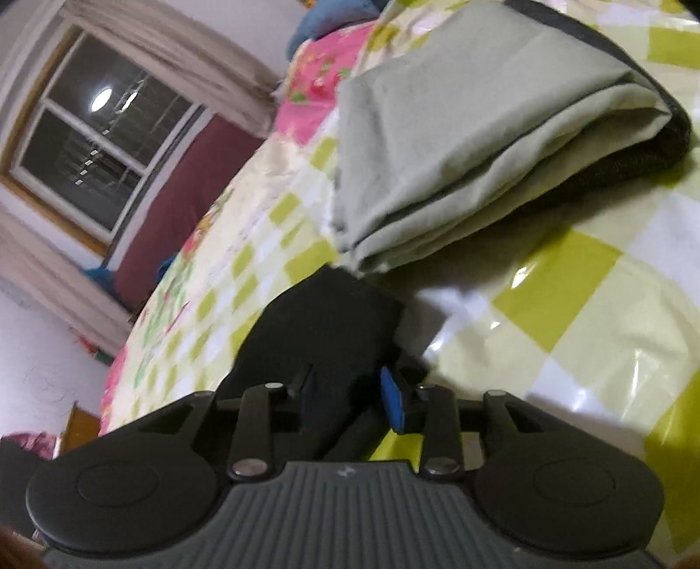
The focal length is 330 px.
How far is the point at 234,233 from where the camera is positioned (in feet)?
2.130

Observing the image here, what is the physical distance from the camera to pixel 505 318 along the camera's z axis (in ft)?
0.477

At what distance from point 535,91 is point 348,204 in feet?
0.377

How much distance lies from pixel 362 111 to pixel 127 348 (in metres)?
1.460

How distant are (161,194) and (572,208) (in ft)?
7.737

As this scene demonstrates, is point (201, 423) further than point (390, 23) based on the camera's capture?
No

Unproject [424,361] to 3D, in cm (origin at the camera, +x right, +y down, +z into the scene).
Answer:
(4.2, 3.5, 16.9)

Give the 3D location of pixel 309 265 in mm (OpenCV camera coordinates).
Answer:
(-35, -31, 326)

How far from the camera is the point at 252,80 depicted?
172.0cm

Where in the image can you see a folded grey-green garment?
[460, 131]

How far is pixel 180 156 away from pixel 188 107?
0.389 m

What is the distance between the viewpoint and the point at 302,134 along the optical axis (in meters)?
0.603

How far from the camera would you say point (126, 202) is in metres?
2.076

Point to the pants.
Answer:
(328, 324)

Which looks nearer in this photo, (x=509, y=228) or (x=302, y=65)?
(x=509, y=228)

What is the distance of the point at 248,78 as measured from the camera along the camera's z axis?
1.704 meters

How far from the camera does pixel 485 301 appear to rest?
0.159 m

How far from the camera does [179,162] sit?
1907 millimetres

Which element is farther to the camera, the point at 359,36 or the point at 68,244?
the point at 68,244
